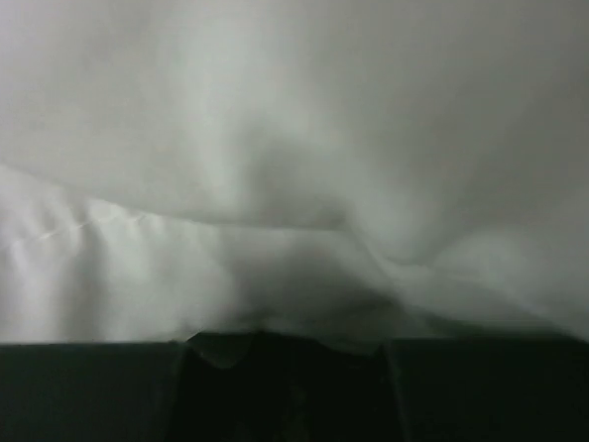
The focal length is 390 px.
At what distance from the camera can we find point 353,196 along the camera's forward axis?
98 millimetres

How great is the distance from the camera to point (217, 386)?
37mm

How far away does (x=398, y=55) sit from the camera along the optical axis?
0.297 ft

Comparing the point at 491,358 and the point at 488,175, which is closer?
the point at 491,358

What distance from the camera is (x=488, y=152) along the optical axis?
0.083 meters

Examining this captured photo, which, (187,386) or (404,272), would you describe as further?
(404,272)

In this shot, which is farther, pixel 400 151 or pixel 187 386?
pixel 400 151

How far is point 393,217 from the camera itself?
9.3 cm

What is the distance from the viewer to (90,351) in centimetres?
3.3

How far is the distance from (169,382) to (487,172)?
0.077 metres

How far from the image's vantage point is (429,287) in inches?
3.55

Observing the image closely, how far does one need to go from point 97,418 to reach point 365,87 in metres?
0.087

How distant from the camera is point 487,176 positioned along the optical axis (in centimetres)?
8.4

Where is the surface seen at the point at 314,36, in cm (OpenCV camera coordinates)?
(0.5, -4.8, 10.0)

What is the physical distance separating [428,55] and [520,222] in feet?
0.137

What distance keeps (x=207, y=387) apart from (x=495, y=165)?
75mm

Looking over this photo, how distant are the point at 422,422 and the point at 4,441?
0.032 metres

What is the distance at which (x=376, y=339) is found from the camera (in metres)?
0.083

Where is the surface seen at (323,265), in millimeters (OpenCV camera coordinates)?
(8, 11, 101)

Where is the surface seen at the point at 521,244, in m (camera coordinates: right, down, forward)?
(0.048, 0.005, 0.082)
